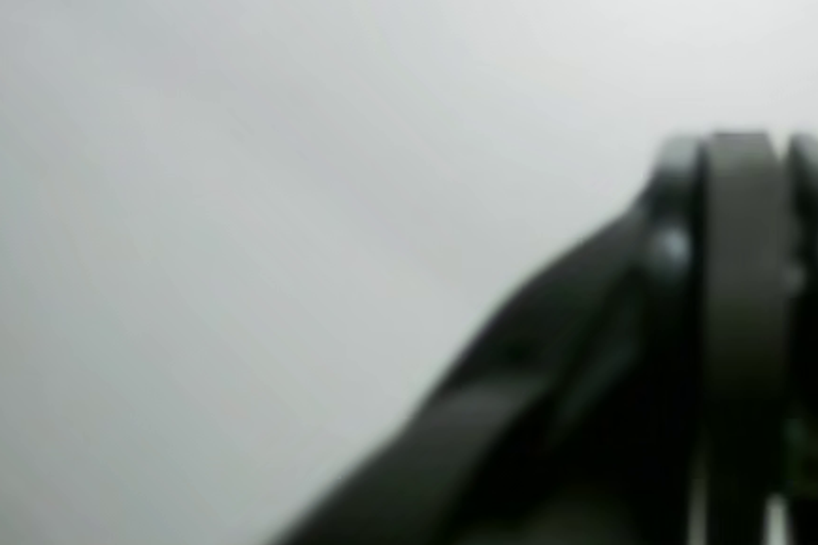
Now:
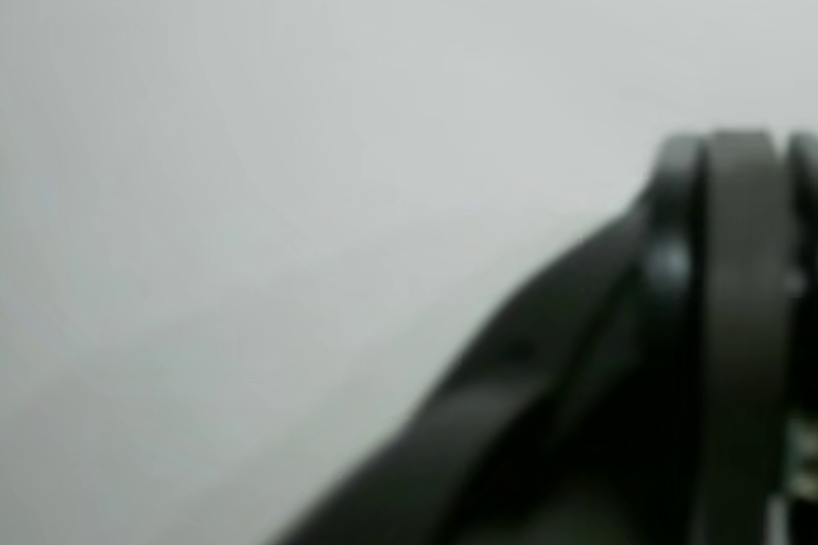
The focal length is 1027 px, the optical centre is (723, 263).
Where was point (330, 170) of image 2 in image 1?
hidden
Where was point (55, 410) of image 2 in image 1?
out of view
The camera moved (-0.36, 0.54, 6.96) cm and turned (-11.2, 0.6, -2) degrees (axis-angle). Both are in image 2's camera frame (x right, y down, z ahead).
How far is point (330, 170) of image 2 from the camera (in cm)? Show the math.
In image 1: hidden, so can't triangulate
Depth by eye ~ 12.3 cm
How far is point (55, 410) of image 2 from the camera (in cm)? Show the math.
In image 1: out of view, so can't triangulate
Depth by eye ~ 12.3 cm
